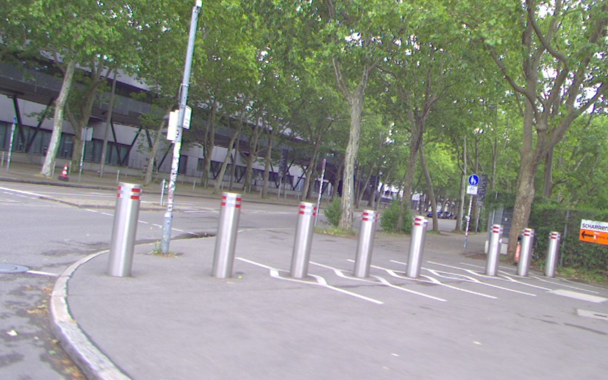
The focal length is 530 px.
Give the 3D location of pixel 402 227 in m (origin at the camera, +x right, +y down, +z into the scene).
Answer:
(5.33, 1.96, 28.11)

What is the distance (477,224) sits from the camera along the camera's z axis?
43.7 metres

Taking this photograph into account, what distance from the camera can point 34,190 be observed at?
77.0 ft

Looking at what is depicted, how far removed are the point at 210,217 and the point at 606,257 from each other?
15019mm

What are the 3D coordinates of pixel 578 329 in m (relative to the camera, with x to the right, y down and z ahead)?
(4.09, 2.00, 7.39)

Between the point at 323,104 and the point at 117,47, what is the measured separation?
21706mm

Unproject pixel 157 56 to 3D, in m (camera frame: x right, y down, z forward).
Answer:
(-7.92, -7.06, 30.66)

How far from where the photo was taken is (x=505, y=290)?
10810mm

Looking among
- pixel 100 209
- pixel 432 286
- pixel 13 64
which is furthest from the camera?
pixel 13 64

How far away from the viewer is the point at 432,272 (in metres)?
12.4

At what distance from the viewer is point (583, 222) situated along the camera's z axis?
17.3 m

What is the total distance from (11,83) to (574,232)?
135ft

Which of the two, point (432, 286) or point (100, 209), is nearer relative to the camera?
point (432, 286)

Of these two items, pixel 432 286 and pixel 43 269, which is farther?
pixel 432 286

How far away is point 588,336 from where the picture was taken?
692 centimetres

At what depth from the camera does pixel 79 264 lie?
8.93 meters

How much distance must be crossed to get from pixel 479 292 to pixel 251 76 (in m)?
31.0

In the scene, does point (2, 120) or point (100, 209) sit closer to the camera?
point (100, 209)

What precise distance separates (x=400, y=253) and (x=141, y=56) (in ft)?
72.7

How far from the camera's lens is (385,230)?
2853 centimetres

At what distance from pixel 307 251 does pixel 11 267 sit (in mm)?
4403

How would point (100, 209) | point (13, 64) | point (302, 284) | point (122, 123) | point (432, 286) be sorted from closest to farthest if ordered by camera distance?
1. point (302, 284)
2. point (432, 286)
3. point (100, 209)
4. point (13, 64)
5. point (122, 123)

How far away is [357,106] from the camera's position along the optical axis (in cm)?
2266
